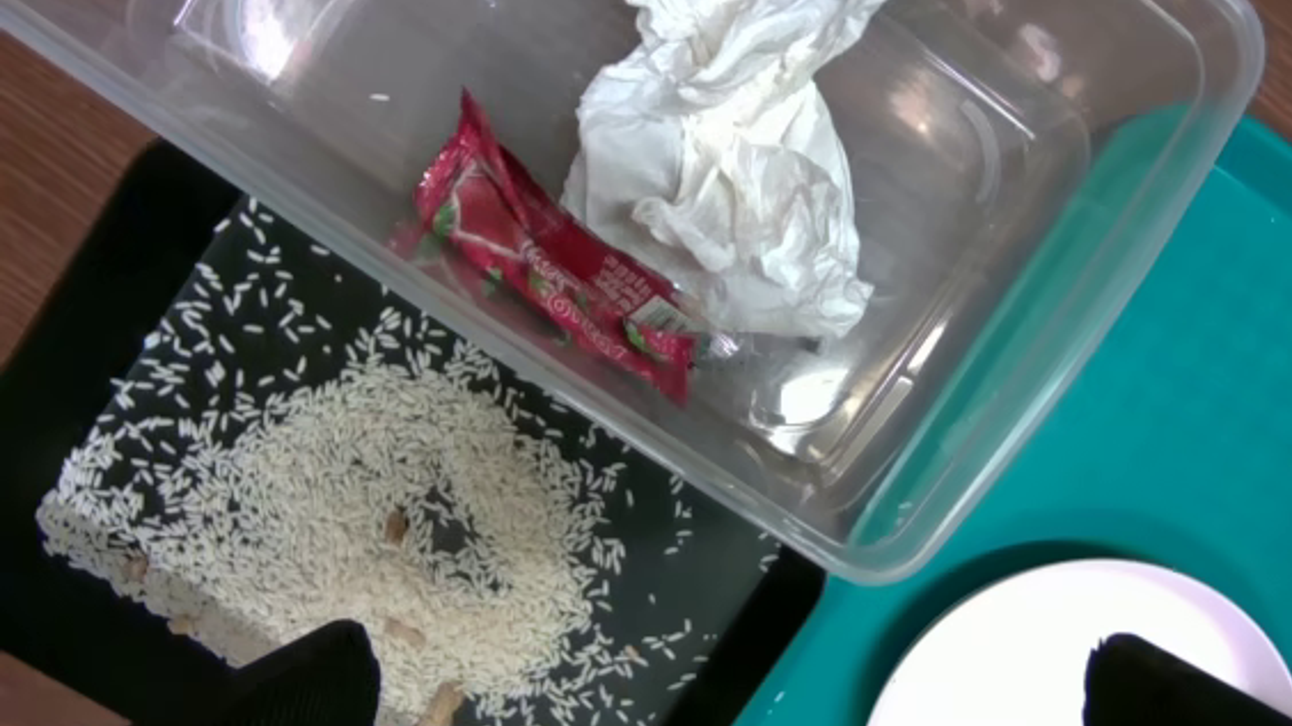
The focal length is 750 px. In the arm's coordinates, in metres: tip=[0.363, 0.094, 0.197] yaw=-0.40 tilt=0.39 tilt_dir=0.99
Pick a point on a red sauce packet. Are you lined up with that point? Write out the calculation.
Red sauce packet: pixel (486, 207)
Spot straight below the gripper: (702, 499)
Gap right in the image ≈ -0.072 m
Gap up in the image ≈ 0.087 m
Image right, in the arm's axes = (cos(yaw), sin(yaw)) = (cos(-0.40), sin(-0.40)) = (0.921, -0.389)
Image up, in the arm's axes = (-sin(yaw), cos(yaw)) = (0.389, 0.921)
Move = gap right * image right + gap up * image up = -0.072 * (0.921, -0.389) + 0.087 * (0.389, 0.921) = (-0.032, 0.108) m
Target = tip + move = (0.363, 0.094) + (-0.032, 0.108) = (0.331, 0.202) m
Distance to move = sqrt((-0.032)^2 + 0.108^2) = 0.113 m
Lined up (within 0.02 m)? 0.113 >= 0.02, so no
